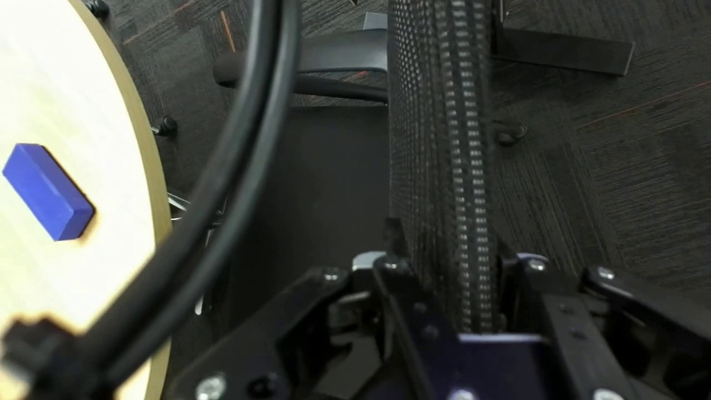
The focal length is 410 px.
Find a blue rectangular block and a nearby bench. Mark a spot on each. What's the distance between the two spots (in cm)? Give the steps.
Blue rectangular block: at (49, 191), depth: about 46.7 cm
Nearby bench: at (100, 111), depth: about 46.6 cm
Offset in the image plane: about 10.9 cm
Depth offset = 46.7 - 46.6 = 0.1 cm
Straight-line distance = sqrt(offset in the image plane^2 + depth offset^2) = sqrt(10.9^2 + 0.1^2) = 10.9 cm
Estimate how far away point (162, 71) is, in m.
1.36
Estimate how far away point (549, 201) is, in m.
1.02
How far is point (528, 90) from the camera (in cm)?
101.6
